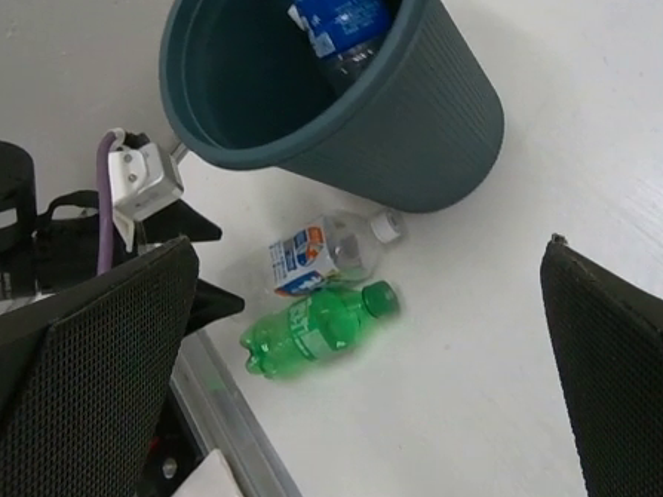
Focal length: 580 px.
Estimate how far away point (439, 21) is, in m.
0.403
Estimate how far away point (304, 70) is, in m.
0.556
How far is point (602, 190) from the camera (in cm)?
50.4
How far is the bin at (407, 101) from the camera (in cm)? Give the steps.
Real size ≈ 21.0 cm
Edges: (173, 129), (445, 10)
Apparent size = √((445 - 173)² + (129 - 10)²) = 297 px
Depth = focal length × real size / apparent size = 580 × 21.0 / 297 = 41.0 cm
